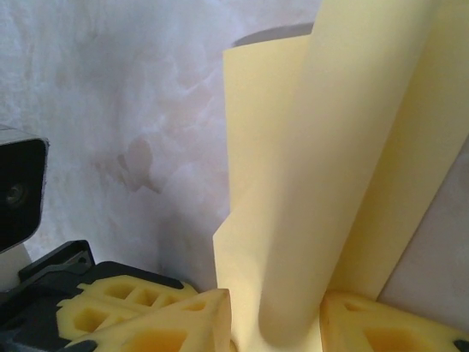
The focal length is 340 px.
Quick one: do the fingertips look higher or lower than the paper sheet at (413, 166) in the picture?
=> In the picture, the fingertips appear lower than the paper sheet at (413, 166).
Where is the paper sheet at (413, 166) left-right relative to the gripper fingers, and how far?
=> My estimate is 0.031 m to the right.
